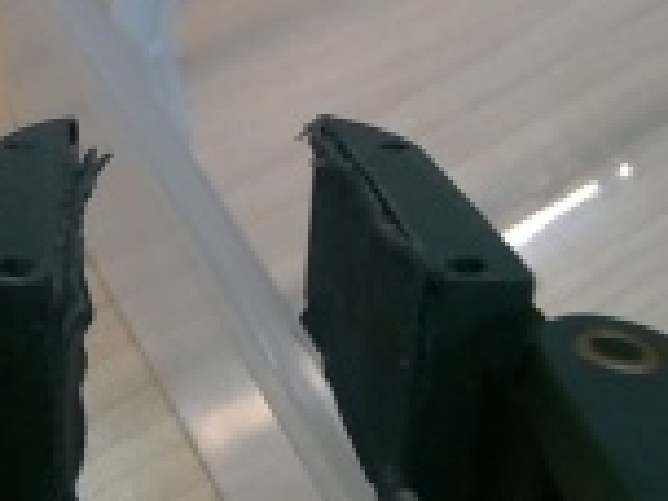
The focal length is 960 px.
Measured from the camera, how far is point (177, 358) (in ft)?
0.692

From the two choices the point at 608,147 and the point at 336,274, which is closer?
the point at 336,274

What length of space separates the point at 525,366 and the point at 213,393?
13.6 cm

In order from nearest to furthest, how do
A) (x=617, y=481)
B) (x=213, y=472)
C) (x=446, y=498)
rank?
(x=617, y=481) → (x=446, y=498) → (x=213, y=472)

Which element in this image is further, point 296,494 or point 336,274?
point 296,494

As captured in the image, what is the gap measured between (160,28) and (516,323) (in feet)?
0.576

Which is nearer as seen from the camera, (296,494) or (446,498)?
(446,498)

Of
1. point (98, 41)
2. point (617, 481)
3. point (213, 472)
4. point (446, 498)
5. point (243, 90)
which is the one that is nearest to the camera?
point (617, 481)

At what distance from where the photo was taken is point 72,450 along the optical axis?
8.1cm

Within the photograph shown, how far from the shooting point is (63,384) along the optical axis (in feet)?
0.252

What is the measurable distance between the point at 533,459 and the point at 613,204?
17.9cm

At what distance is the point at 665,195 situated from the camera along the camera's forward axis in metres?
0.253

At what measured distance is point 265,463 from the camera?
0.206 m

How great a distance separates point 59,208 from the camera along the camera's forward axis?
8.4 cm

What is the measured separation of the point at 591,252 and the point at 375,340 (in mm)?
161

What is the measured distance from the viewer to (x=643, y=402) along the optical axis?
0.073m

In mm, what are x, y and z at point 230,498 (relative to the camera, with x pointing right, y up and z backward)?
(-22, -50, -201)

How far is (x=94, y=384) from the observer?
20.5 cm

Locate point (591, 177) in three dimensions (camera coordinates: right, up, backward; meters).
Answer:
(0.060, 0.018, -0.252)

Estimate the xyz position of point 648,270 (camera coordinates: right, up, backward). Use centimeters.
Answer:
(6.9, -0.3, -24.4)

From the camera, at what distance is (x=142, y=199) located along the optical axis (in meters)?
0.224

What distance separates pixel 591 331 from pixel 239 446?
0.135m
